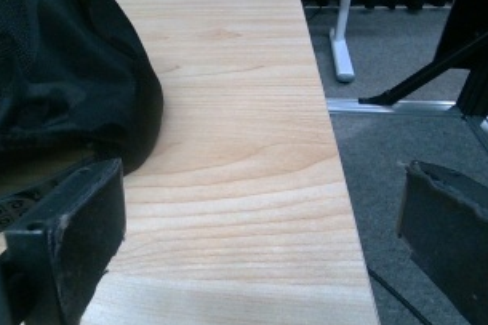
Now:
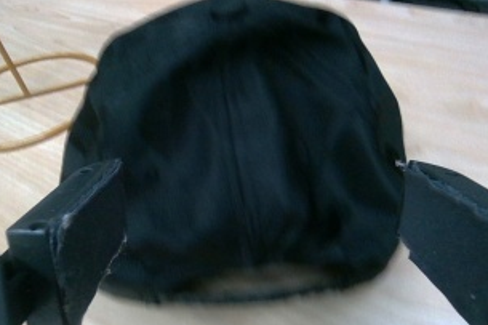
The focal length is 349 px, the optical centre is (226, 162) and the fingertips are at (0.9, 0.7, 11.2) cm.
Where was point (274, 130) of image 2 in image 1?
out of view
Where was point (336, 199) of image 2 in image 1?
[54, 73]
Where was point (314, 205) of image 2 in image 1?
[22, 81]
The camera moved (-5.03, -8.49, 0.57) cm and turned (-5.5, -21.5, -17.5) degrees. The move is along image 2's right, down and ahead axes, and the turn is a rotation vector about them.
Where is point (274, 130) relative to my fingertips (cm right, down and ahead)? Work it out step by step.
In image 1: out of view, so can't triangulate
Depth ≈ 15.6 cm
Right of the camera = (x − centre x) × depth ÷ focal length = (274 − 226) × 15.6 ÷ 349 = 2.1 cm
Down from the camera = (y − centre y) × depth ÷ focal length = (130 − 162) × 15.6 ÷ 349 = -1.4 cm
From the fingertips = (right, down, depth) − fingertips = (2.1, -1.4, 15.6) − (0.9, 0.7, 11.2) = (1.2, -2.1, 4.4) cm
Between the fingers? no
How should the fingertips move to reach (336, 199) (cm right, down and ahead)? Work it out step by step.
In image 1: (54, 73)
Lens distortion: small
With the camera's turn undone = (54, 73) rotated by (5.5, 21.5, 17.5) degrees = (229, 20)
Parallax in y = 20 − 199 = -179 px
Pixels from centre = 20 − 162 = -142 px
Depth = (focal length × move down − pixels from centre × move ahead) ÷ parallax = (349 × (-8.49) − (-142) × 0.57) ÷ (-179) = (-2963.01 − (-80.94)) ÷ (-179) = -2882.07 ÷ (-179) = 16.1 cm
Right of the camera = (x − centre x) × depth ÷ focal length = (336 − 226) × 16.1 ÷ 349 = 5.1 cm
Down from the camera = (y − centre y) × depth ÷ focal length = (199 − 162) × 16.1 ÷ 349 = 1.7 cm
From the fingertips = (right, down, depth) − fingertips = (5.1, 1.7, 16.1) − (0.9, 0.7, 11.2) = (4.2, 1.0, 4.9) cm
Between the fingers? no
